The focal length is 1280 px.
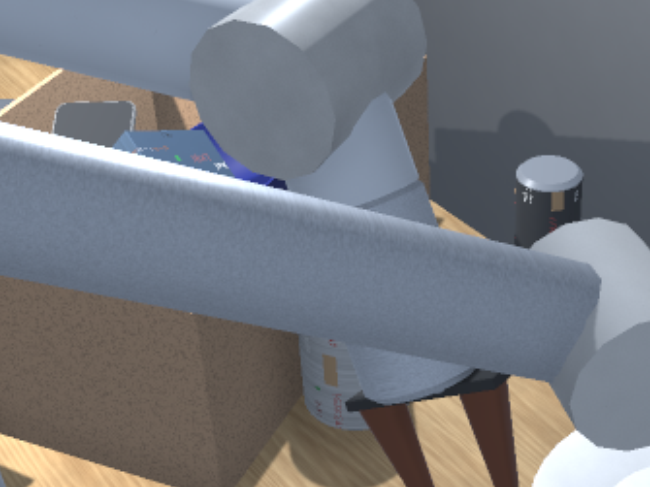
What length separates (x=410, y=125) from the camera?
3.661 ft

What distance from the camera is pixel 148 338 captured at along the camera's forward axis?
33.86 inches

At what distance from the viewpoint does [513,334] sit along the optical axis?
1.412 feet

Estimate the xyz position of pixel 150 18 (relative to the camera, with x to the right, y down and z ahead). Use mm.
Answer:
(-83, -107, 609)

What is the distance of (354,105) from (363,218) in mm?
174

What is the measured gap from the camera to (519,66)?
1551 mm

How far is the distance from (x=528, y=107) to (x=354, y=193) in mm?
1005

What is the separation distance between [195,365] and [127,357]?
5.6 cm

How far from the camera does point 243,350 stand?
0.90 m

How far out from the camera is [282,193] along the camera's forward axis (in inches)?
16.20

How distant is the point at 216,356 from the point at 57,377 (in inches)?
5.37

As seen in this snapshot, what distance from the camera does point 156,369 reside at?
2.867 ft

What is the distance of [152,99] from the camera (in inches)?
50.39

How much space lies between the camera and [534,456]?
93.8cm

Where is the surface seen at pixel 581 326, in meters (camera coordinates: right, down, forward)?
(0.088, 0.029, 0.437)

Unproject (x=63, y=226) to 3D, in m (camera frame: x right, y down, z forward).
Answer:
(-0.076, -0.005, 0.374)
